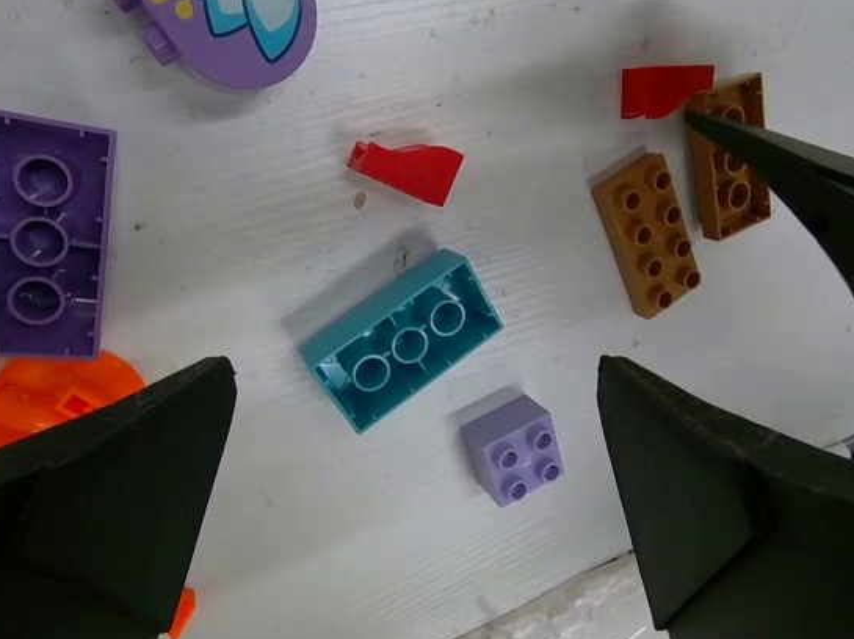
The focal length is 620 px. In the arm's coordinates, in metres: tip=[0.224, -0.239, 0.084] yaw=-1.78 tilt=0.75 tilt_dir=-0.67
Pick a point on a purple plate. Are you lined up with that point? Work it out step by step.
Purple plate: pixel (36, 232)
Where the gripper would land if lowered straight down: (338, 304)
Offset right in the picture ≈ -0.085 m
Offset up in the picture ≈ 0.032 m
Picture right, in the arm's axes = (cos(yaw), sin(yaw)) = (cos(-1.78), sin(-1.78)) = (-0.208, -0.978)
Picture up, in the arm's axes = (-sin(yaw), cos(yaw)) = (0.978, -0.208)
Move = offset right × picture right + offset up × picture up = -0.085 × (-0.208, -0.978) + 0.032 × (0.978, -0.208) = (0.049, 0.076) m
New position = tip + move = (0.224, -0.239) + (0.049, 0.076) = (0.273, -0.163) m
Length of the move = √(0.049² + 0.076²) = 0.090 m
Lined up (within 0.02 m)? 0.090 ≥ 0.02, so no
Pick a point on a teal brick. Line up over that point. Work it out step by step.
Teal brick: pixel (400, 339)
Where the gripper would land if lowered straight down: (338, 304)
Offset right in the picture ≈ 0.018 m
Offset up in the picture ≈ -0.012 m
Picture right, in the arm's axes = (cos(yaw), sin(yaw)) = (cos(-1.78), sin(-1.78)) = (-0.208, -0.978)
Picture up, in the arm's axes = (-sin(yaw), cos(yaw)) = (0.978, -0.208)
Move = offset right × picture right + offset up × picture up = 0.018 × (-0.208, -0.978) + (-0.012) × (0.978, -0.208) = (-0.015, -0.015) m
New position = tip + move = (0.224, -0.239) + (-0.015, -0.015) = (0.209, -0.254) m
Length of the move = √((-0.015)² + (-0.015)²) = 0.021 m
Lined up already (within 0.02 m)? 0.021 ≥ 0.02, so no
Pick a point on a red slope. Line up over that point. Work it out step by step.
Red slope: pixel (408, 169)
Where the gripper would land if lowered straight down: (338, 304)
Offset right in the picture ≈ 0.022 m
Offset up in the picture ≈ 0.047 m
Picture right, in the arm's axes = (cos(yaw), sin(yaw)) = (cos(-1.78), sin(-1.78)) = (-0.208, -0.978)
Picture up, in the arm's axes = (-sin(yaw), cos(yaw)) = (0.978, -0.208)
Move = offset right × picture right + offset up × picture up = 0.022 × (-0.208, -0.978) + 0.047 × (0.978, -0.208) = (0.041, -0.031) m
New position = tip + move = (0.224, -0.239) + (0.041, -0.031) = (0.265, -0.270) m
Length of the move = √(0.041² + (-0.031)²) = 0.051 m
Lined up already (within 0.02 m)? 0.051 ≥ 0.02, so no
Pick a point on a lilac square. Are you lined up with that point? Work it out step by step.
Lilac square: pixel (513, 451)
Where the gripper would land if lowered straight down: (338, 304)
Offset right in the picture ≈ 0.062 m
Offset up in the picture ≈ -0.060 m
Picture right, in the arm's axes = (cos(yaw), sin(yaw)) = (cos(-1.78), sin(-1.78)) = (-0.208, -0.978)
Picture up, in the arm's axes = (-sin(yaw), cos(yaw)) = (0.978, -0.208)
Move = offset right × picture right + offset up × picture up = 0.062 × (-0.208, -0.978) + (-0.060) × (0.978, -0.208) = (-0.072, -0.048) m
New position = tip + move = (0.224, -0.239) + (-0.072, -0.048) = (0.152, -0.287) m
Length of the move = √((-0.072)² + (-0.048)²) = 0.087 m
Lined up (within 0.02 m)? 0.087 ≥ 0.02, so no
